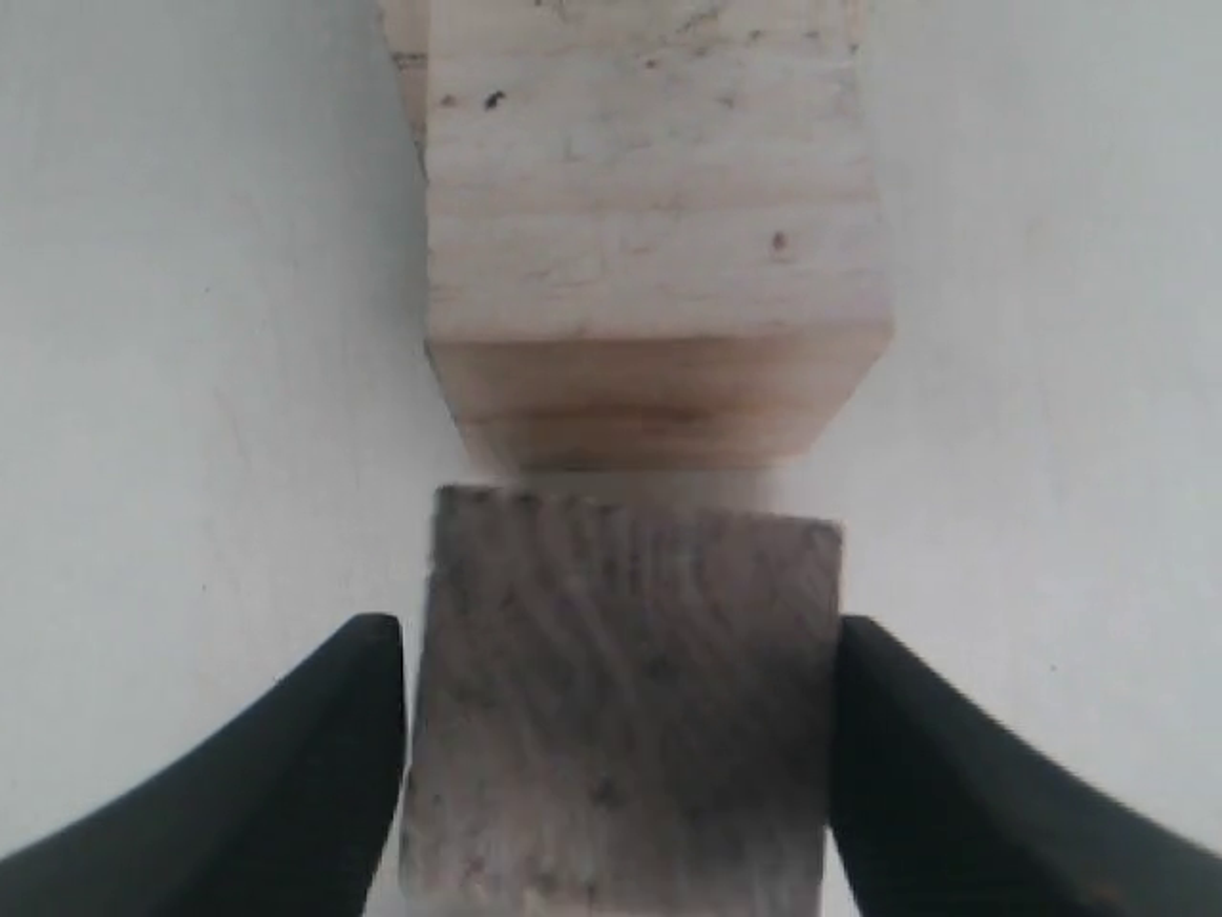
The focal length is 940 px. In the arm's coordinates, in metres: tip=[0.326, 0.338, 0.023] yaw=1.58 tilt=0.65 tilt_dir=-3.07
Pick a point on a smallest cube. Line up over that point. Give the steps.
Smallest cube: pixel (621, 709)
Going straight down, the gripper lands at: (603, 672)
Offset right in the image ≈ 0.003 m
Offset up in the image ≈ -0.004 m
Image right, in the arm's axes = (cos(yaw), sin(yaw)) = (cos(1.58), sin(1.58)) = (-0.009, 1.000)
Image up, in the arm's axes = (-sin(yaw), cos(yaw)) = (-1.000, -0.009)
Move = offset right * image right + offset up * image up = 0.003 * (-0.009, 1.000) + (-0.004) * (-1.000, -0.009) = (0.004, 0.003) m
Goal = tip + move = (0.326, 0.338) + (0.004, 0.003) = (0.330, 0.341) m
Length of the move = sqrt(0.004^2 + 0.003^2) = 0.005 m
Lined up before the move (within 0.02 m)? 0.005 < 0.02, so yes
